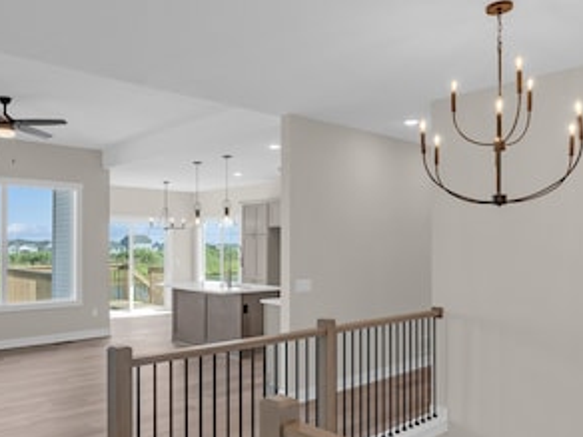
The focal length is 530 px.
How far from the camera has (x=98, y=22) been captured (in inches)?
111

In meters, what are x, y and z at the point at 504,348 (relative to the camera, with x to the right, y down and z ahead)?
(1.59, 1.00, 4.16)

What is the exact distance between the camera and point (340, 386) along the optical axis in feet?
17.7

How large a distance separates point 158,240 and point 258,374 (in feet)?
23.1

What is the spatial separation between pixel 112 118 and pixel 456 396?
4.47 m

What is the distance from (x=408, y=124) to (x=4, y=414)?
14.9 feet

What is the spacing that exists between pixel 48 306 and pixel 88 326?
67cm

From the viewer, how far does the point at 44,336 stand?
22.9ft

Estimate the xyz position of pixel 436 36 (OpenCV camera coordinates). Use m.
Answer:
(0.81, -1.03, 3.21)

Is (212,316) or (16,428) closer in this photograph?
(16,428)

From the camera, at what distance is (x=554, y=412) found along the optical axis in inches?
152

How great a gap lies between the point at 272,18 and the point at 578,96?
2335 millimetres

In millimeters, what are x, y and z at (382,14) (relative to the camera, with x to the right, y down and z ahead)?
(452, -1042, 2879)

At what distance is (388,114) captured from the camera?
505cm

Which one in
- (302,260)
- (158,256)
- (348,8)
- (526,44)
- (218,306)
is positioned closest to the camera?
(348,8)

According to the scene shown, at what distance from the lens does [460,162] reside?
15.0 ft

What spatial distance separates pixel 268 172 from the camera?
8.99 metres

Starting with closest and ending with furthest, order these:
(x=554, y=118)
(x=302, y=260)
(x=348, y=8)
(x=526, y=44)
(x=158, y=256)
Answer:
(x=348, y=8)
(x=526, y=44)
(x=554, y=118)
(x=302, y=260)
(x=158, y=256)

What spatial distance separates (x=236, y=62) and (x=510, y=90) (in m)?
2.06

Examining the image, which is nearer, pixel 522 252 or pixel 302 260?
pixel 522 252

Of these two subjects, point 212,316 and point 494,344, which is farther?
point 212,316

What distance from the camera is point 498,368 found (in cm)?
418

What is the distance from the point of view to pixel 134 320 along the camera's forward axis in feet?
32.5
